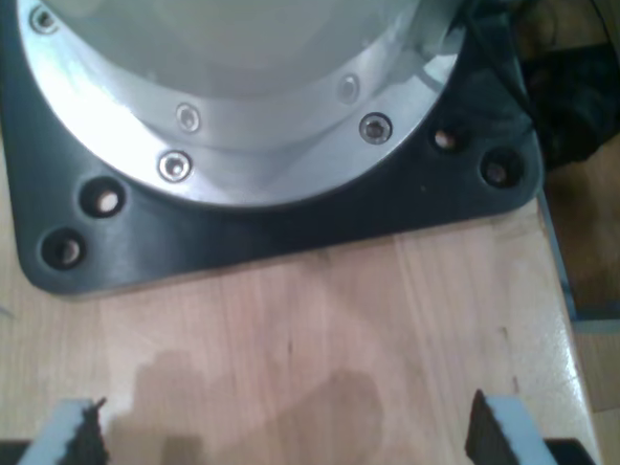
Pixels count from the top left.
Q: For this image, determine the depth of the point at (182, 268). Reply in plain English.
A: The camera is 17.8 cm from the point at (182, 268).
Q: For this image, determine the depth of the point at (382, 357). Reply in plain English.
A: The camera is 18.0 cm from the point at (382, 357).
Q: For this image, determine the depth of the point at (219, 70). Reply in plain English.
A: The camera is 9.6 cm from the point at (219, 70).
